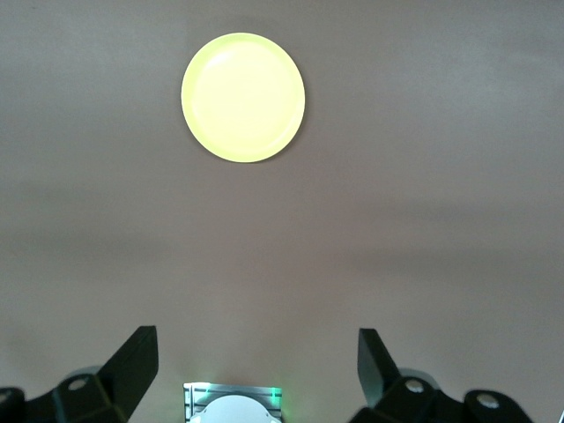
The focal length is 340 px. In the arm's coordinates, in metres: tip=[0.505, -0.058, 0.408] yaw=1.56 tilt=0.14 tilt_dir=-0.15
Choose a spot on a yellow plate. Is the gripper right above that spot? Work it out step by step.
Yellow plate: at (243, 92)
Where the gripper would land: (279, 185)
Gap right in the image ~ -0.053 m
Gap up in the image ~ 0.145 m
Image right, in the arm's axes = (cos(yaw), sin(yaw)) = (cos(1.56), sin(1.56)) = (0.011, 1.000)
Image up, in the arm's axes = (-sin(yaw), cos(yaw)) = (-1.000, 0.011)
Move = gap right * image right + gap up * image up = -0.053 * (0.011, 1.000) + 0.145 * (-1.000, 0.011) = (-0.146, -0.051) m
New position = tip + move = (0.505, -0.058) + (-0.146, -0.051) = (0.359, -0.109) m
Distance to move = sqrt((-0.146)**2 + (-0.051)**2) = 0.155 m
Lined up (within 0.02 m)? 0.155 >= 0.02, so no
